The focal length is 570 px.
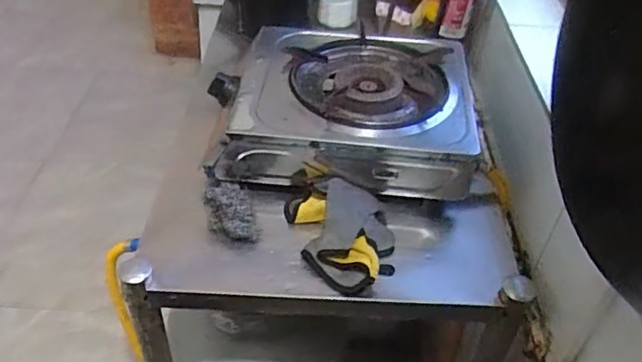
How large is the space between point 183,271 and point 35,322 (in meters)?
0.979

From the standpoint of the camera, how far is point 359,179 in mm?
758

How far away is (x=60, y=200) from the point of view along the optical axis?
5.859 feet

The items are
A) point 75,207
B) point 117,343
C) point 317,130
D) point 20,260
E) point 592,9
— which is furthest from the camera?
point 75,207

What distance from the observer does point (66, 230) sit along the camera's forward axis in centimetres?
170.8

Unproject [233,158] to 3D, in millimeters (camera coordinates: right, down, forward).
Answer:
(-116, -29, 751)

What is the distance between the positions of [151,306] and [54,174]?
1359 mm

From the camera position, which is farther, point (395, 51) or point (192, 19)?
point (192, 19)

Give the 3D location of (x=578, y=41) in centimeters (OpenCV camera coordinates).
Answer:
(16.8, -9.0, 37.1)

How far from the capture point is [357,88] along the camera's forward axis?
817 millimetres

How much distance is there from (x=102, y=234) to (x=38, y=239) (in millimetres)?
183

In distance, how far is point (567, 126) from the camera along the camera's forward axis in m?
0.377

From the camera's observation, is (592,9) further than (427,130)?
No

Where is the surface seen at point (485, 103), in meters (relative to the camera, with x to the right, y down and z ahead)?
(0.290, -0.137, 1.006)

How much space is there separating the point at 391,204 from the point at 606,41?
0.476 m

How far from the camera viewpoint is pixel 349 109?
782 mm

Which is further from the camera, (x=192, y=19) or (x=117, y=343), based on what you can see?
(x=192, y=19)

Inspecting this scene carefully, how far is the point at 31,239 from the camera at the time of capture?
1670 mm

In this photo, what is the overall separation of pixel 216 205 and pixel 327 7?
1.869ft

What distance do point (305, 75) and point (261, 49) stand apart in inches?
3.77

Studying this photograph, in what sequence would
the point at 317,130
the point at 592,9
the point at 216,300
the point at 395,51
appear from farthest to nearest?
the point at 395,51
the point at 317,130
the point at 216,300
the point at 592,9

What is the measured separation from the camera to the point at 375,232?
0.705 meters

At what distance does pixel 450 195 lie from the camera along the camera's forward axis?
0.778m
